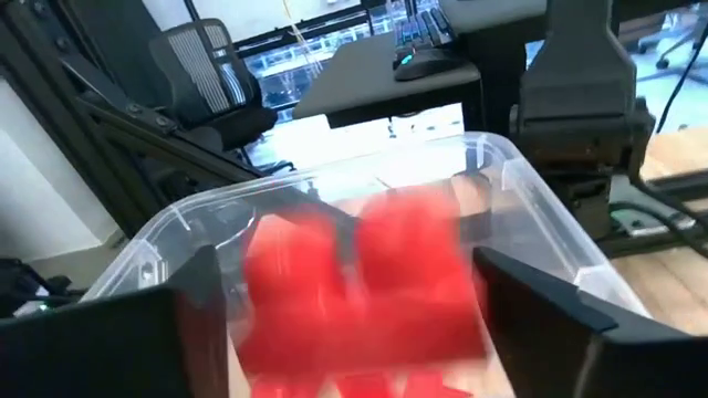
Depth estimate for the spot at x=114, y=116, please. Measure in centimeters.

It's roughly 25.1 centimeters from the lens.

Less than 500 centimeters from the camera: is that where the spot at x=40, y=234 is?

yes

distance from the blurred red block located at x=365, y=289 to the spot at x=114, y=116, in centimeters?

They're about 24.1 centimeters apart.

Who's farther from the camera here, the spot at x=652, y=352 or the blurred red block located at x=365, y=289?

It would be the blurred red block located at x=365, y=289.

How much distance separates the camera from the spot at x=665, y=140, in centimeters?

That's 41.9 centimeters.

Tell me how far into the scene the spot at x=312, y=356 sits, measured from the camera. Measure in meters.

Somewhere near 0.109 meters.

